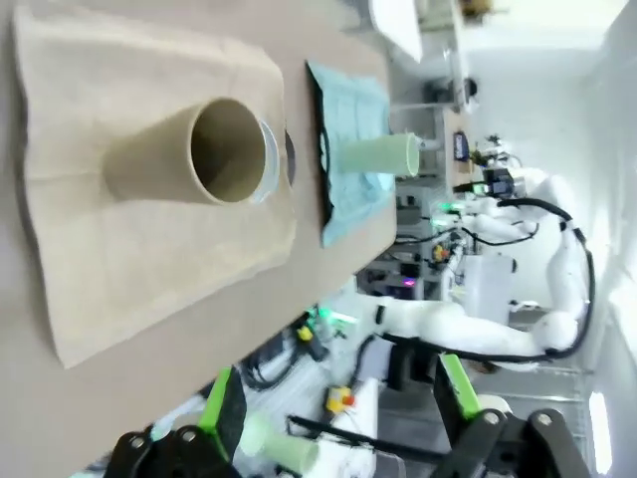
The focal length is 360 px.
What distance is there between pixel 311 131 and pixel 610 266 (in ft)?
15.72

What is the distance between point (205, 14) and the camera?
1.277ft

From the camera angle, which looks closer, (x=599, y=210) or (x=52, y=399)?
(x=52, y=399)

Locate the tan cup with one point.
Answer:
[190, 154]

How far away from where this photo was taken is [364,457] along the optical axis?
136.5 centimetres

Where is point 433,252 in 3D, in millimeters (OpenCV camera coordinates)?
(789, -45, 2509)

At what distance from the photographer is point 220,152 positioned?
1.021 feet

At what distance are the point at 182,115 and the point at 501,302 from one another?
2681 mm

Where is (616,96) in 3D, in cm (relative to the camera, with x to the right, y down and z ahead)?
(362.1, -201.2, 305.2)

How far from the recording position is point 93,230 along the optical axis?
0.30 metres

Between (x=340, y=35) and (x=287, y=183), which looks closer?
(x=287, y=183)

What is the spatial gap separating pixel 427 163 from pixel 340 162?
461.0 cm

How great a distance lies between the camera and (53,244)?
0.26m

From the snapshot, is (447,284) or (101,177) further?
(447,284)

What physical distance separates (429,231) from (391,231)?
4.585ft

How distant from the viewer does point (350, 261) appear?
869mm

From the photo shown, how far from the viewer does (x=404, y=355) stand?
2.59 meters

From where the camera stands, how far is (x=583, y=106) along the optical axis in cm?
382.4
